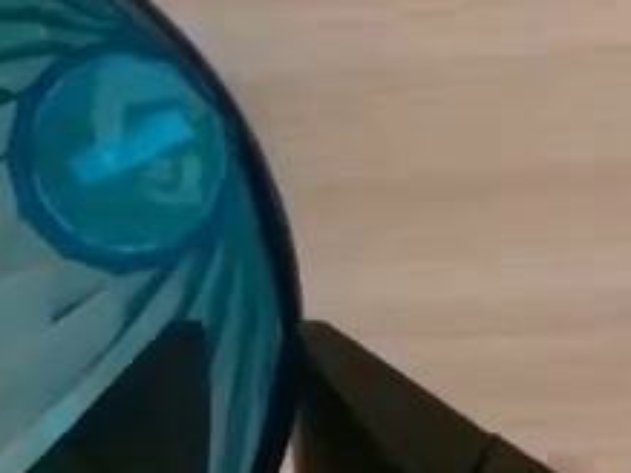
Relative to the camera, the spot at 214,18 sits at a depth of 0.241 metres.
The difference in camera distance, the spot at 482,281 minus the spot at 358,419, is 0.176 metres.
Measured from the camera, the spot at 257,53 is 0.243 metres away.
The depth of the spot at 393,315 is 0.260 metres.
